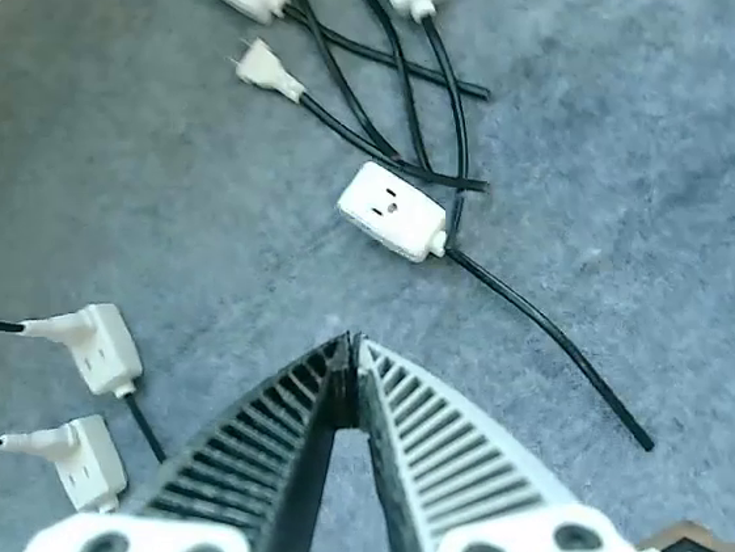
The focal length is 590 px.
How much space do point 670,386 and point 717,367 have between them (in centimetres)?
2.0

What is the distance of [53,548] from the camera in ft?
0.239

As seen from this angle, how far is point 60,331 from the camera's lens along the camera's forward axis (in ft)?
1.090

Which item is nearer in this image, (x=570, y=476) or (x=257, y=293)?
(x=570, y=476)

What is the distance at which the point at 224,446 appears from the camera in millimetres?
97

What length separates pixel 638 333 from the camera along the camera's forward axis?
0.262 metres

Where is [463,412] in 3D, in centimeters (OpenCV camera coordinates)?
(1.7, 2.4, 10.2)

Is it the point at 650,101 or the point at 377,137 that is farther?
the point at 377,137

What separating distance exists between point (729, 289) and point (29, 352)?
408 millimetres

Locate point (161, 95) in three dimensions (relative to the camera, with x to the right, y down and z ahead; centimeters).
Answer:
(-12.7, -11.2, 37.0)

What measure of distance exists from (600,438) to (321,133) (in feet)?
0.688

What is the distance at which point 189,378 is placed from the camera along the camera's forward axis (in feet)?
1.148

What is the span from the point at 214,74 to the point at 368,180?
0.136 meters

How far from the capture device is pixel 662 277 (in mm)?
260

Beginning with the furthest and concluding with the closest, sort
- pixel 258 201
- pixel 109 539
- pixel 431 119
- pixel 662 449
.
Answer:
1. pixel 258 201
2. pixel 431 119
3. pixel 662 449
4. pixel 109 539

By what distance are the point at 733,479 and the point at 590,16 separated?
0.706ft

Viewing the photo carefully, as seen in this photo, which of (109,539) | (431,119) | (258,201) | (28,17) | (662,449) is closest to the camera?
(109,539)

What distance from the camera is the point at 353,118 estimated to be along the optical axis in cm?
32.1

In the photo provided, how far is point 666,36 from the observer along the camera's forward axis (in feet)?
0.867

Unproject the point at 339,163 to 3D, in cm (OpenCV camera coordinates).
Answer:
(-1.5, -6.1, 32.3)

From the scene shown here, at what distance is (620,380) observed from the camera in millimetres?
264

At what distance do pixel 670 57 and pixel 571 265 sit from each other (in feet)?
0.336

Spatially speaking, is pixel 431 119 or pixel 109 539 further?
pixel 431 119
